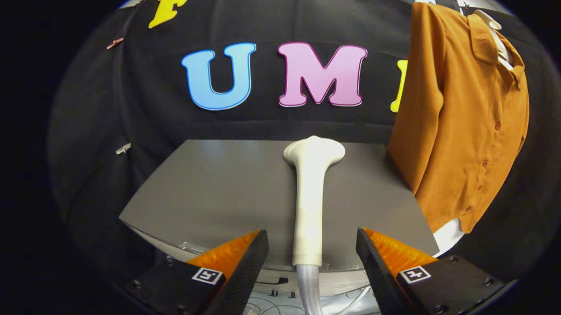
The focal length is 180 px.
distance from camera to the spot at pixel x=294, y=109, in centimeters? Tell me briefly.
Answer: About 75.1 centimetres.
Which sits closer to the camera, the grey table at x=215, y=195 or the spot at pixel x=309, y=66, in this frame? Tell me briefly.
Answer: Looks like the grey table at x=215, y=195.
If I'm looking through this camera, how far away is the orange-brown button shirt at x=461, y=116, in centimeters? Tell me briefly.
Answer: Close to 18.3 centimetres.
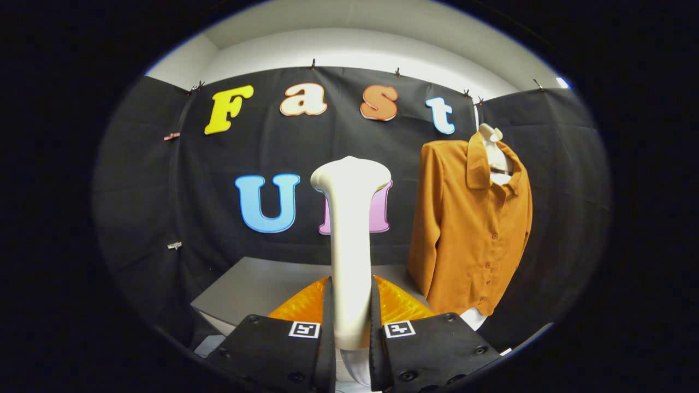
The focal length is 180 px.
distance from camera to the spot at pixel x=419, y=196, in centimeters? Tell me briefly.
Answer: About 39.3 centimetres.
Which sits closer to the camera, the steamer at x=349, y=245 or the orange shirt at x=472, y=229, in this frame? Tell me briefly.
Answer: Looks like the steamer.
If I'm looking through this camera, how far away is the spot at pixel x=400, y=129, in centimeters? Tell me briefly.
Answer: Close to 85.6 centimetres.
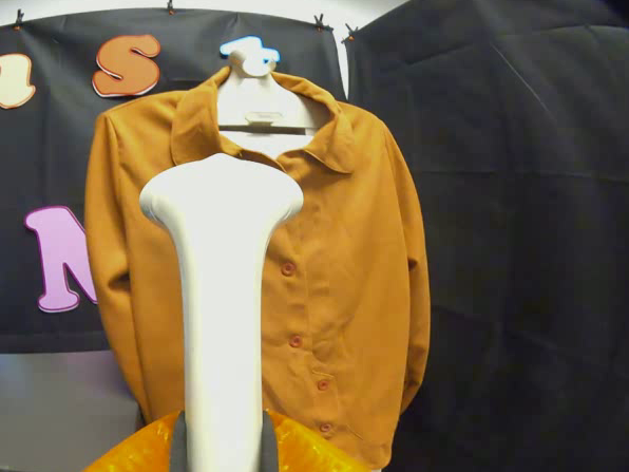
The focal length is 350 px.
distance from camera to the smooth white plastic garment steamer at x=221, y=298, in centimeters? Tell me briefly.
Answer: About 12.7 centimetres.
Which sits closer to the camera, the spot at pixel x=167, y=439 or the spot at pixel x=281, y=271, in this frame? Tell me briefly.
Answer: Looks like the spot at pixel x=167, y=439.
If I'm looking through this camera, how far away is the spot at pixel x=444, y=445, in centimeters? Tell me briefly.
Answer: Close to 75.3 centimetres.
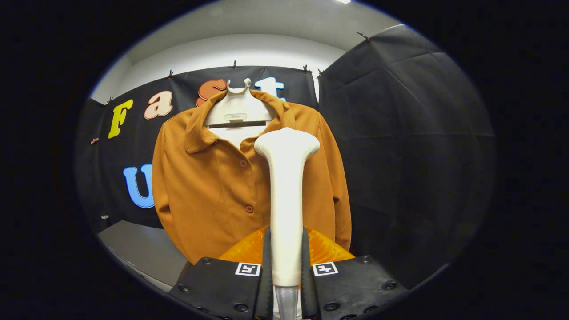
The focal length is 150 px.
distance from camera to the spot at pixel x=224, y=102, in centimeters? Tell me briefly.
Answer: About 29.0 centimetres.
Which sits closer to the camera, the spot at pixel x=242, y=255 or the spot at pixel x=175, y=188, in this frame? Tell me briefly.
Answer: Looks like the spot at pixel x=242, y=255.
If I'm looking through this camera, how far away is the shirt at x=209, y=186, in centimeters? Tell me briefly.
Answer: Close to 25.4 centimetres.
